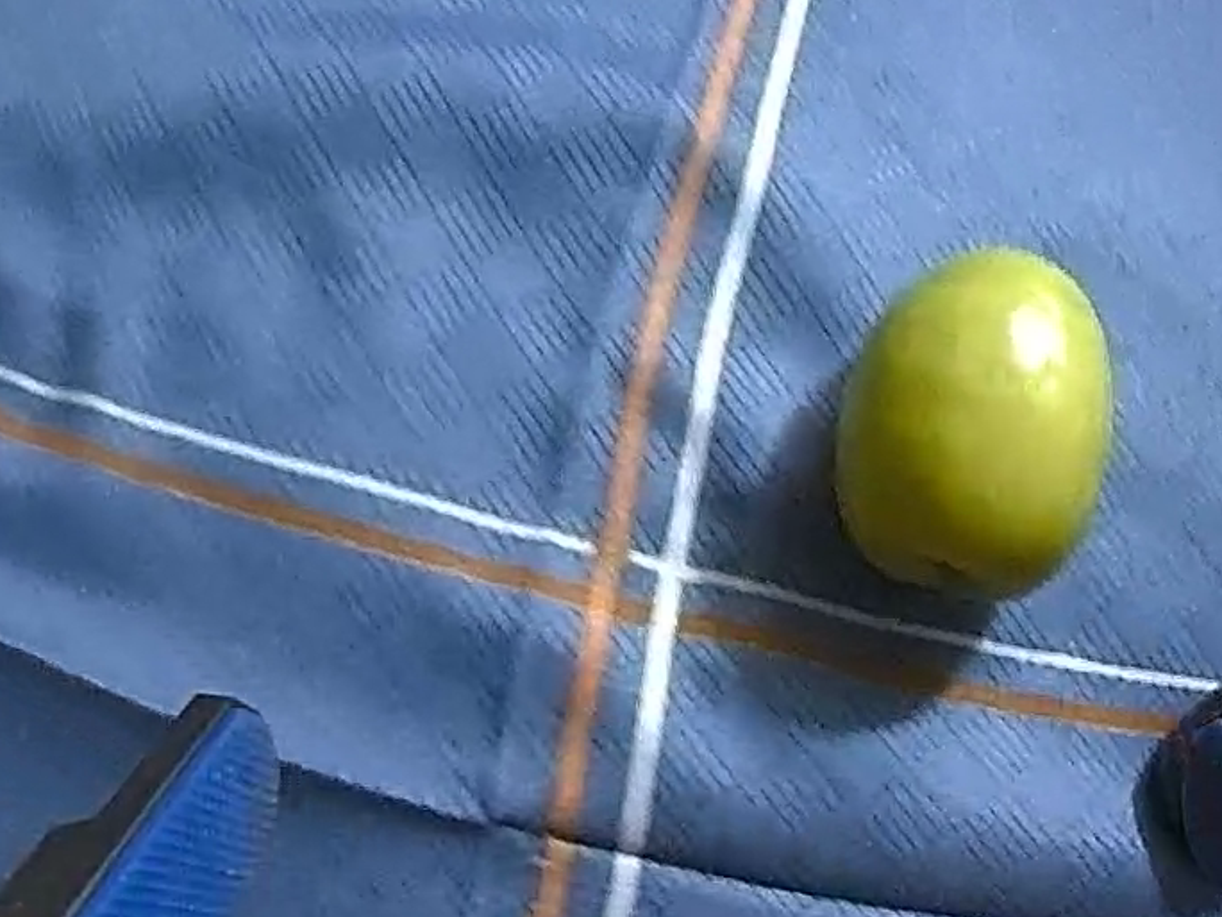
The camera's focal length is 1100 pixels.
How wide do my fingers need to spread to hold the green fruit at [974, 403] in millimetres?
37

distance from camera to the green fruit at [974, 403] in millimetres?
138

